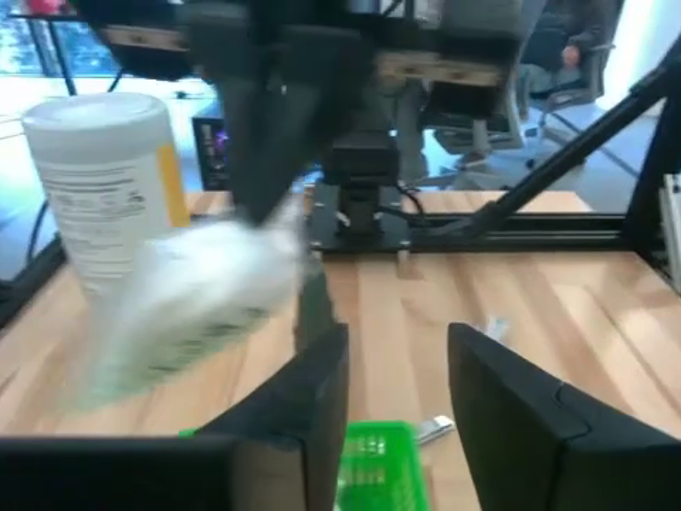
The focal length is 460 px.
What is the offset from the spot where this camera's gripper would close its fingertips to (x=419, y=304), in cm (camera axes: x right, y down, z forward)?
(7.1, 3.4, 39.1)

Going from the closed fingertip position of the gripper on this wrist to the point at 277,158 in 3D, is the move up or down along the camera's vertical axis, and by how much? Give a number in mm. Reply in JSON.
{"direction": "up", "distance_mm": 57}

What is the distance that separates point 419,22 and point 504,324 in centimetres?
35.7

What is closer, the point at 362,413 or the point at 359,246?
the point at 362,413

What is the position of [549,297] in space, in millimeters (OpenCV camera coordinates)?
(236, 47, 505)

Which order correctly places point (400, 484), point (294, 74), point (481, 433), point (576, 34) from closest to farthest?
point (481, 433)
point (294, 74)
point (400, 484)
point (576, 34)

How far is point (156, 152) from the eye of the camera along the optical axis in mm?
375

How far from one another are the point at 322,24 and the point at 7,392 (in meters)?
0.410

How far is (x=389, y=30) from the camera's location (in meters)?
0.180

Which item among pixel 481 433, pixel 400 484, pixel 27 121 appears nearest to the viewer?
pixel 481 433

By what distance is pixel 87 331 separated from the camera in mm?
468

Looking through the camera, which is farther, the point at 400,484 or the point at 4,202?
the point at 4,202

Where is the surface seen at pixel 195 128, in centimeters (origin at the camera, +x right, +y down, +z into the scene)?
(-73.0, -64.0, 235.6)

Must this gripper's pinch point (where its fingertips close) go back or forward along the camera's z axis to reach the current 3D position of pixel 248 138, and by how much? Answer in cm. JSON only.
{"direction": "forward", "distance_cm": 6.8}

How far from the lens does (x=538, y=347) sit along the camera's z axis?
437 millimetres

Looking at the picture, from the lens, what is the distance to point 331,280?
0.539 metres

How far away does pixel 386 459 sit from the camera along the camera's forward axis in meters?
0.302

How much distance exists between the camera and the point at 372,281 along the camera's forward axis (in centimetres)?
53.5

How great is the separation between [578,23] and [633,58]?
2.682 feet

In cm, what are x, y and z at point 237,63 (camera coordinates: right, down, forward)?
(-3.9, -7.3, 17.6)

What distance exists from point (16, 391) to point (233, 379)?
0.603 feet

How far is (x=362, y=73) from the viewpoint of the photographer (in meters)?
0.173

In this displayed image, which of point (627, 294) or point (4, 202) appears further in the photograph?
point (4, 202)

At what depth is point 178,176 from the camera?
1.338ft

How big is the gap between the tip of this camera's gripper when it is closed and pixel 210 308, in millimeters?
66

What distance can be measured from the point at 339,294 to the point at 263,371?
0.439ft

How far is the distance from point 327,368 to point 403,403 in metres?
0.328
